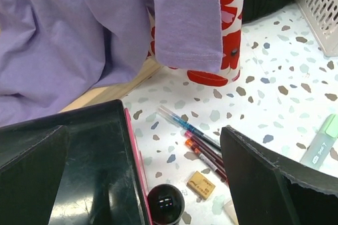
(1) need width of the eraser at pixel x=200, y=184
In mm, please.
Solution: Approximately 24 millimetres.
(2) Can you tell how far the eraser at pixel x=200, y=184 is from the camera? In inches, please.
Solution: Around 13.6 inches.
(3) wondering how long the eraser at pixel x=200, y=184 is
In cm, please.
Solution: 3.5 centimetres or so.
